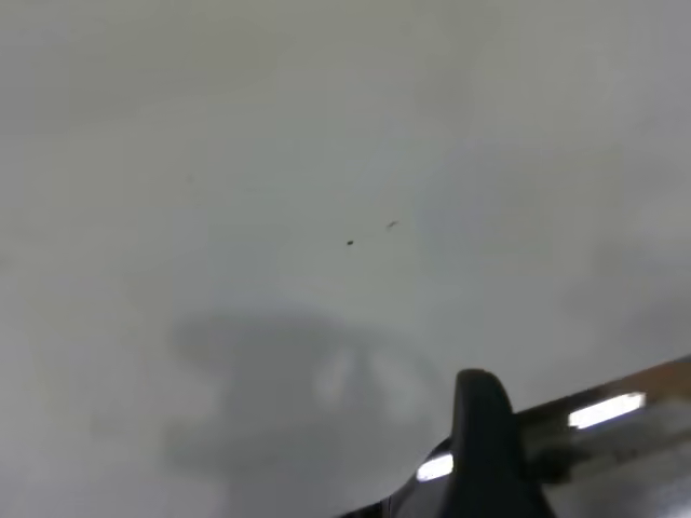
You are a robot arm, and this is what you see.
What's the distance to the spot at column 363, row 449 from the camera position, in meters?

About 0.406 m.

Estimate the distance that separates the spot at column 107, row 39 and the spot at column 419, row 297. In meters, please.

Looks like 0.245 m.

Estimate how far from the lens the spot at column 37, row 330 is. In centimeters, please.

That's 38.8 cm.

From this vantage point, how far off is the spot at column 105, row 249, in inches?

It's roughly 15.5 in from the lens.

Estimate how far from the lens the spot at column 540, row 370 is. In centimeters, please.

42.2 cm, roughly.

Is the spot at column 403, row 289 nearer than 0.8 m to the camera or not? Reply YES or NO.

YES

